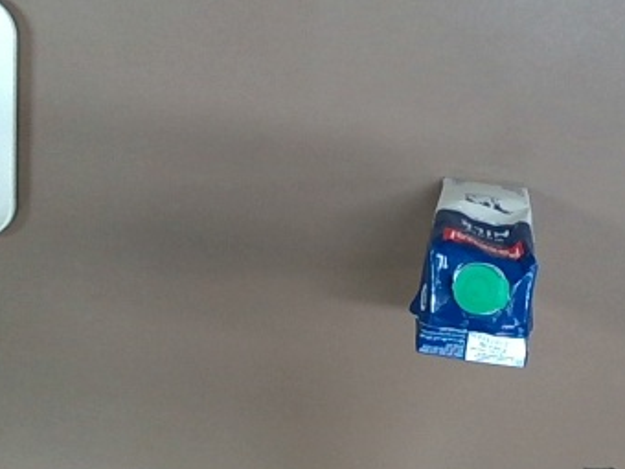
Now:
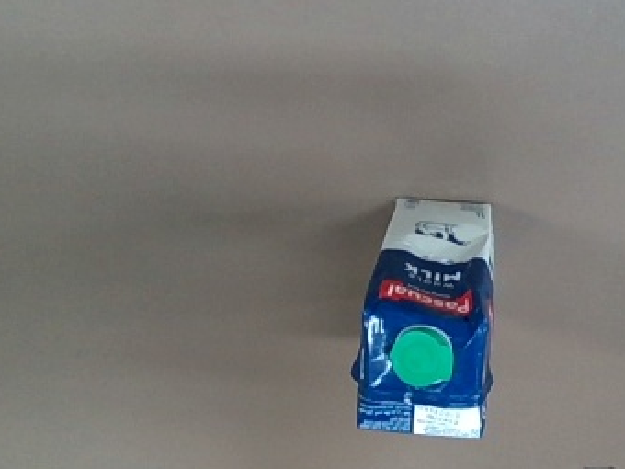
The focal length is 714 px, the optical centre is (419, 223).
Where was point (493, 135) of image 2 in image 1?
[534, 126]
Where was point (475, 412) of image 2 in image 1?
[521, 343]
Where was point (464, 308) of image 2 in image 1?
[515, 254]
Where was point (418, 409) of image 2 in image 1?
[472, 336]
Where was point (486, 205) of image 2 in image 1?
[523, 188]
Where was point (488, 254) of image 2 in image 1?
[529, 221]
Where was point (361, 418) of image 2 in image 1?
[420, 343]
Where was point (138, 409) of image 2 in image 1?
[184, 361]
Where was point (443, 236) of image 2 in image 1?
[490, 205]
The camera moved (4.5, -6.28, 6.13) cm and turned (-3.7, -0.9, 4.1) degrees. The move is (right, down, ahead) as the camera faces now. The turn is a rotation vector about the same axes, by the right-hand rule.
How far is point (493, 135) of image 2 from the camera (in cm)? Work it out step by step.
In image 1: (534, 126)
Lens distortion: small
Corrected for the turn = (534, 126) rotated by (3.7, 0.9, -4.1) degrees = (538, 70)
Disparity in y = 70 - 135 = -65 px
Pixels from centre = 70 - 223 = -153 px
Depth = (focal length * move down - pixels from centre * move ahead) / disparity = (714 * (-6.28) - (-153) * 6.13) / (-65) = (-4483.92 - (-937.89)) / (-65) = -3546.03 / (-65) = 54.6 cm
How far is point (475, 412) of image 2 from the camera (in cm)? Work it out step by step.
In image 1: (521, 343)
Lens distortion: small
Corrected for the turn = (521, 343) rotated by (3.7, 0.9, -4.1) degrees = (538, 288)
Disparity in y = 288 - 412 = -124 px
Pixels from centre = 288 - 223 = 65 px
Depth = (focal length * move down - pixels from centre * move ahead) / disparity = (714 * (-6.28) - 65 * 6.13) / (-124) = (-4483.92 - 398.45) / (-124) = -4882.37 / (-124) = 39.4 cm
